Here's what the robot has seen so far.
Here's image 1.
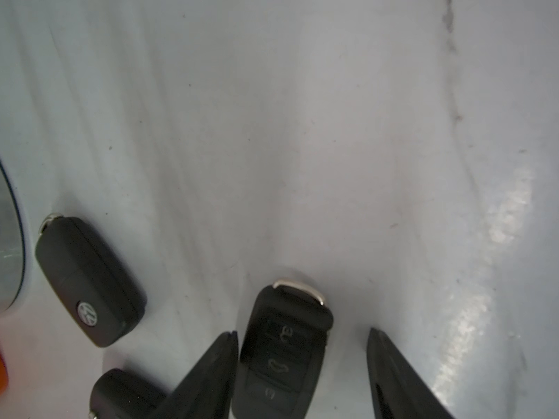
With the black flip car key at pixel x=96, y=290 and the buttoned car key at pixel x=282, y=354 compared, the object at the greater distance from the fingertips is the black flip car key.
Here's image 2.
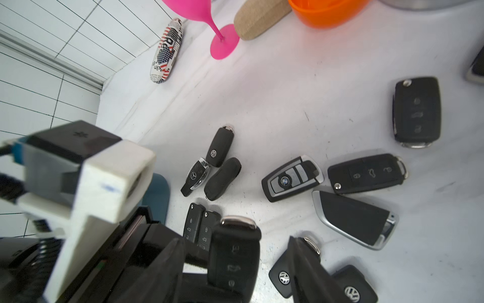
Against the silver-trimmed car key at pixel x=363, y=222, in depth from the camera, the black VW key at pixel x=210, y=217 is farther.
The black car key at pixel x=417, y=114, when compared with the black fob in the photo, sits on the right.
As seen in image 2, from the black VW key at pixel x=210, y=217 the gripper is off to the right.
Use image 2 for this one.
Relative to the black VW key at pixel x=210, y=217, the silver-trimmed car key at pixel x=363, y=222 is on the right in the image.
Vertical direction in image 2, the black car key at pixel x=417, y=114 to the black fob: down.
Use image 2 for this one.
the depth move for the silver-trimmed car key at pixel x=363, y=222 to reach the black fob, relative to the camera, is farther
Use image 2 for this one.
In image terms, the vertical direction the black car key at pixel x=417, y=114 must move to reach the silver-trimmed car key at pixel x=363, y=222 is down.
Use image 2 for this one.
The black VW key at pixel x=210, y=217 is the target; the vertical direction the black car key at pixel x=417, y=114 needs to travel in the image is down.
